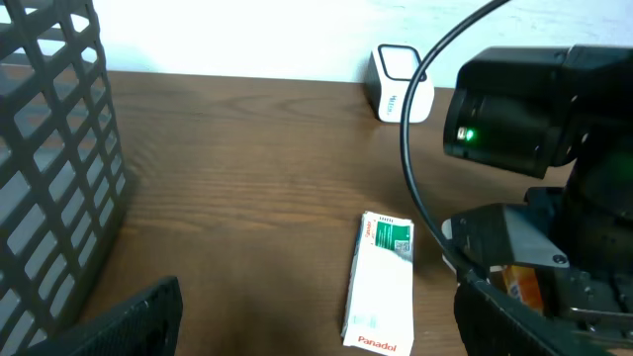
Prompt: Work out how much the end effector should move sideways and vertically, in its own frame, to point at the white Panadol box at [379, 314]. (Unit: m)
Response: 0.05 m to the right, then 0.14 m down.

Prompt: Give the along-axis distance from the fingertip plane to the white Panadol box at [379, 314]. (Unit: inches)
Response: 4 in.

